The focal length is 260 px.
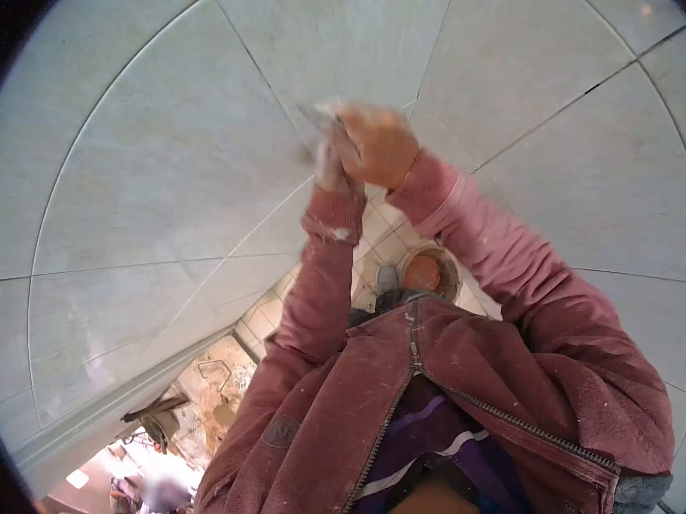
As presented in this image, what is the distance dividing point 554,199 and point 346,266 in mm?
333

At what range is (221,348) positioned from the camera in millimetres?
1215

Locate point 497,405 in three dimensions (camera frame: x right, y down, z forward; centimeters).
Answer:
(10.7, 10.5, 14.0)

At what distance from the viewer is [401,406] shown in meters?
0.195

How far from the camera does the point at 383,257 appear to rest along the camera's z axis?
119.9 cm

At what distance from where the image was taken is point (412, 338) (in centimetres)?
27.9

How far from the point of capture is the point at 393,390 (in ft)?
0.684

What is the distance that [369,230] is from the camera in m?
1.200

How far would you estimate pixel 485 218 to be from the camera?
0.228m

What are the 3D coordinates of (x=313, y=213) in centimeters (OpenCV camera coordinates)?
(-3.9, -5.6, 33.9)

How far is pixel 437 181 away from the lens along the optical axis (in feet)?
0.751

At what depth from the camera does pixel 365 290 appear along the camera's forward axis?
1.195 meters

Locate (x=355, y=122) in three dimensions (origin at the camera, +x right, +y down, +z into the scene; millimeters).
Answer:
(8, -111, 198)
